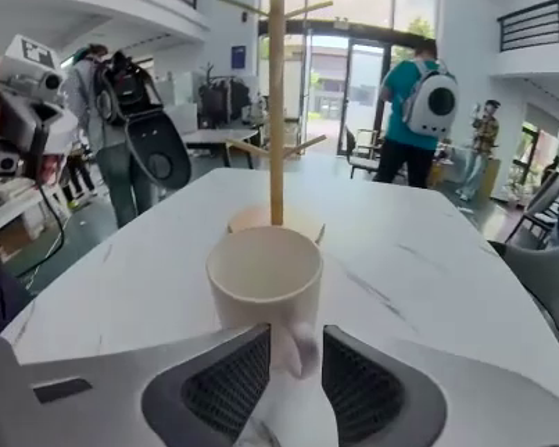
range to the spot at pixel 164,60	349 centimeters
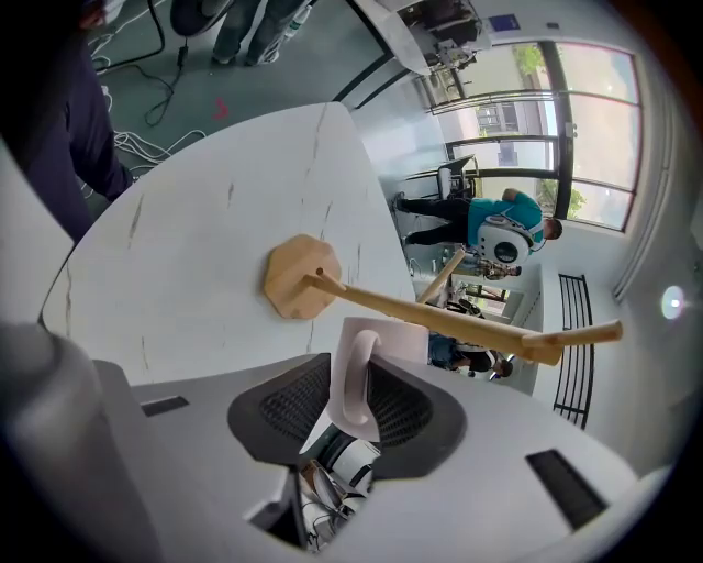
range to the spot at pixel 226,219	20 centimeters
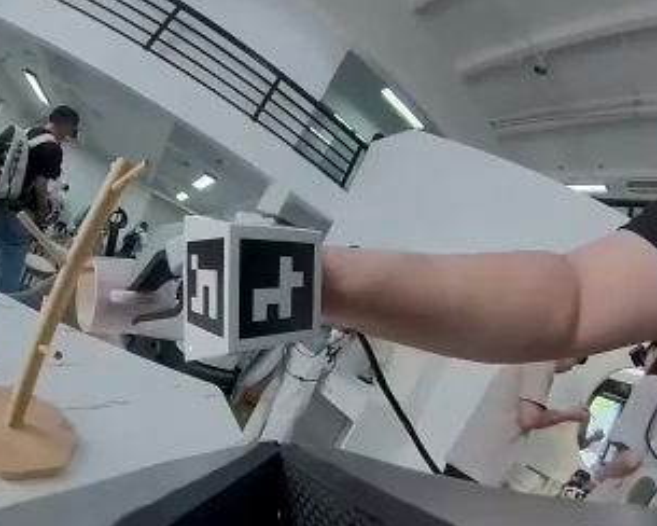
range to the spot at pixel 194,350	18 centimeters
